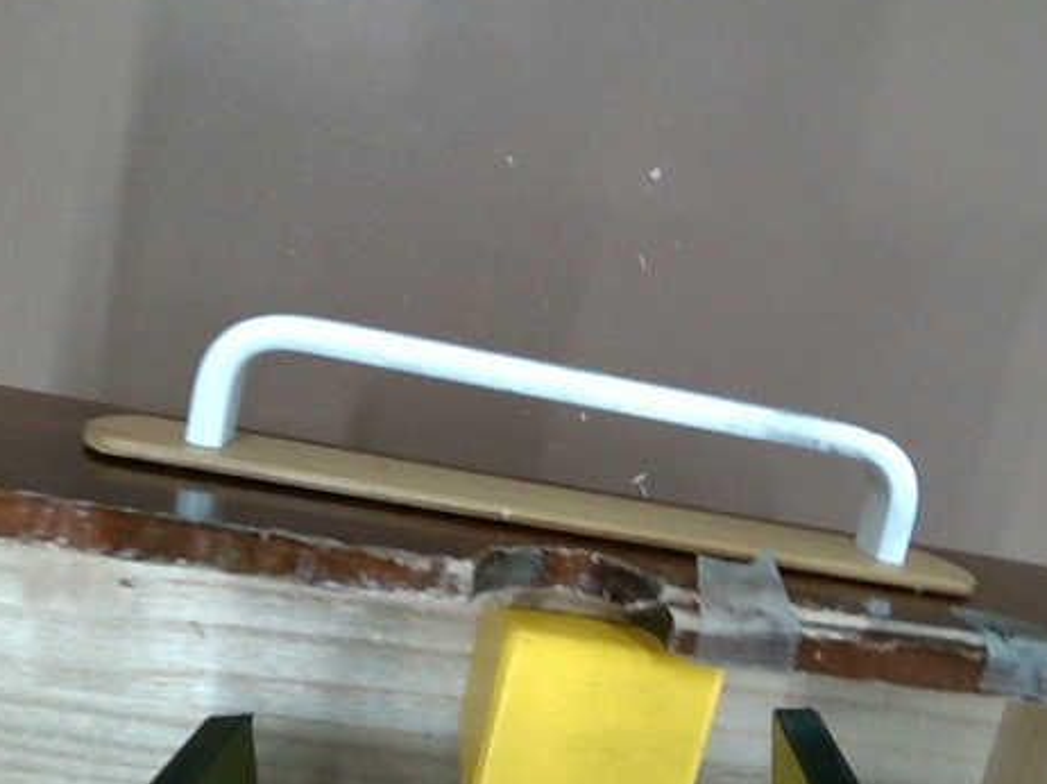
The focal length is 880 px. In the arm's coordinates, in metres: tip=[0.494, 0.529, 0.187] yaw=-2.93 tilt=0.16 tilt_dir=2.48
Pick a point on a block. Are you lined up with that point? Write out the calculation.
Block: at (590, 730)
Spot straight below the gripper: (510, 672)
Error right in the picture: about 0.016 m
Error up in the picture: about -0.015 m
Picture right, in the arm's axes = (cos(yaw), sin(yaw)) = (cos(-2.93), sin(-2.93)) = (-0.978, -0.210)
Picture up, in the arm's axes = (-sin(yaw), cos(yaw)) = (0.210, -0.978)
Move = error right * picture right + error up * picture up = 0.016 * (-0.978, -0.210) + (-0.015) * (0.210, -0.978) = (-0.019, 0.011) m
Goal = tip + move = (0.494, 0.529) + (-0.019, 0.011) = (0.475, 0.540) m
Length of the move = sqrt((-0.019)^2 + 0.011^2) = 0.022 m
Lined up (within 0.02 m)? 0.022 >= 0.02, so no
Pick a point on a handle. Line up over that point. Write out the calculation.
Handle: at (558, 384)
Spot straight below the gripper: (510, 672)
Error right in the picture: about 0.013 m
Error up in the picture: about 0.057 m
Picture right, in the arm's axes = (cos(yaw), sin(yaw)) = (cos(-2.93), sin(-2.93)) = (-0.978, -0.210)
Picture up, in the arm's axes = (-sin(yaw), cos(yaw)) = (0.210, -0.978)
Move = error right * picture right + error up * picture up = 0.013 * (-0.978, -0.210) + 0.057 * (0.210, -0.978) = (-0.001, -0.058) m
Goal = tip + move = (0.494, 0.529) + (-0.001, -0.058) = (0.493, 0.471) m
Length of the move = sqrt((-0.001)^2 + (-0.058)^2) = 0.058 m
Already lined up (within 0.02 m)? 0.058 >= 0.02, so no
